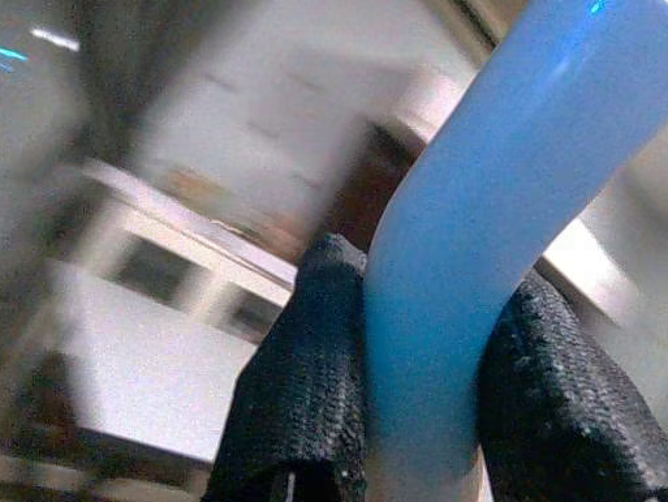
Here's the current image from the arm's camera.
Q: Pixel (461, 453) is how far from pixel (559, 383) in centimeters? Number only.
A: 2.5
Q: Check whether the distance from the camera to pixel (461, 453) exceeds 3.5 centimeters.
A: Yes.
Q: How far does the camera sit from pixel (387, 484) in centimeters? Number only.
A: 8.0
Q: Tell me how far into the scene pixel (582, 34) sits, measured from the camera. (Unit: centimeters) Number only.
A: 6.1
